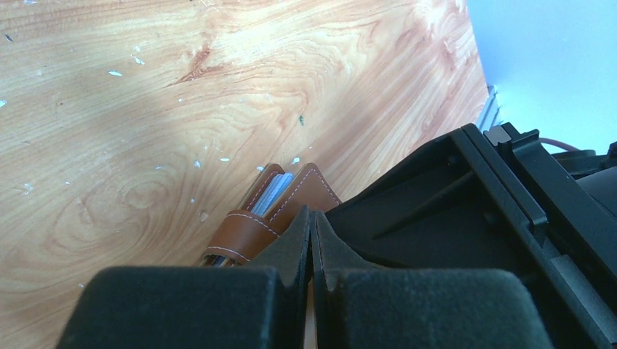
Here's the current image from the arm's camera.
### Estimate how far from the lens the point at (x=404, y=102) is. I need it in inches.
11.6 inches

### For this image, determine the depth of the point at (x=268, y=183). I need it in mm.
158 millimeters

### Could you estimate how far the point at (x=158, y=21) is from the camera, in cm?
13.0 centimeters

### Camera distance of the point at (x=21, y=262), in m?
0.093 meters

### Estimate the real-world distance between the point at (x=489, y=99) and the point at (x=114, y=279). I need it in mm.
637 millimeters

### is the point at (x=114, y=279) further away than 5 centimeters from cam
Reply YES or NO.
NO

